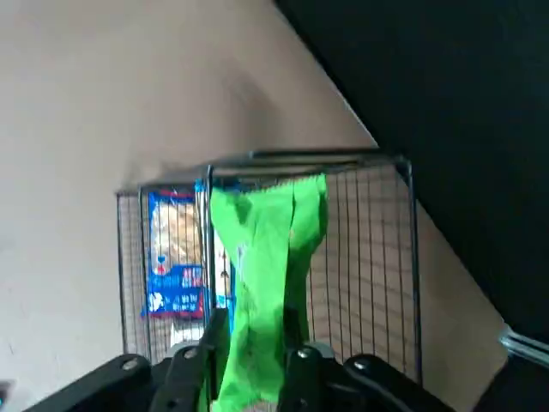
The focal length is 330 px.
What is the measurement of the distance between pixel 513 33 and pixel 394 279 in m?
0.485

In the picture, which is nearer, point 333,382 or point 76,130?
point 333,382

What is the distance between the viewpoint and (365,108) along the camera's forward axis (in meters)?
0.623

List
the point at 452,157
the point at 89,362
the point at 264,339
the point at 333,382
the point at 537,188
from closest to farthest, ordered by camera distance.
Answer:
the point at 333,382 → the point at 264,339 → the point at 537,188 → the point at 89,362 → the point at 452,157

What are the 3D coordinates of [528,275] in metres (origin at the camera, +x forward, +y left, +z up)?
(0.622, -0.478, -0.128)

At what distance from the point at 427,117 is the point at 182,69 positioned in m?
0.405

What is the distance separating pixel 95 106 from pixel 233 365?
1.633 feet

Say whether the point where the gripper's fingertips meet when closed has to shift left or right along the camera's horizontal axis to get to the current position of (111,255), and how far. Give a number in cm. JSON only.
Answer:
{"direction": "left", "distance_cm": 24.7}

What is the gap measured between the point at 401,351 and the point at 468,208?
0.333m

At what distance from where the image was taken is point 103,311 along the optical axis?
51.3 centimetres

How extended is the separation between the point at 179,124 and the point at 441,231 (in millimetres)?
586

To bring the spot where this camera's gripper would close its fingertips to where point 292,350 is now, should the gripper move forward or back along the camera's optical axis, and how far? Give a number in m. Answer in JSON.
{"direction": "back", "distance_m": 0.043}

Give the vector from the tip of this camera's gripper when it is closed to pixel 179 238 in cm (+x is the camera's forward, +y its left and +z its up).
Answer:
(35.1, 13.8, 0.8)

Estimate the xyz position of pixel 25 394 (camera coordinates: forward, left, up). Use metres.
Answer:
(0.482, 0.364, -0.272)

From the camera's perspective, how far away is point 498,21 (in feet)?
1.126

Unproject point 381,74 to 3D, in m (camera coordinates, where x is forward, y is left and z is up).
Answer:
(0.528, -0.169, 0.213)

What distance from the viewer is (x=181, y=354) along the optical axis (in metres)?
0.107

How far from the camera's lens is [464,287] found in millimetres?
762

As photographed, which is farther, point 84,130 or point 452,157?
point 452,157

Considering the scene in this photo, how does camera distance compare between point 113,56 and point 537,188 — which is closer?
point 537,188

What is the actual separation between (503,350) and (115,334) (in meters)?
0.868

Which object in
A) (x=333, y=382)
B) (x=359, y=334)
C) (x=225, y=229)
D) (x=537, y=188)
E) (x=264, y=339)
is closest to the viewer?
(x=333, y=382)

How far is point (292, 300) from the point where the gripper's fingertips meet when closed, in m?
0.021

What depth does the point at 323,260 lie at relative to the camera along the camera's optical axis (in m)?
0.638

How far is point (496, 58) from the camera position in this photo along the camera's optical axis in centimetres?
37.3

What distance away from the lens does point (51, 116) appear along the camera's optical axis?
48.5 centimetres

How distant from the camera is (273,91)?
0.598 metres
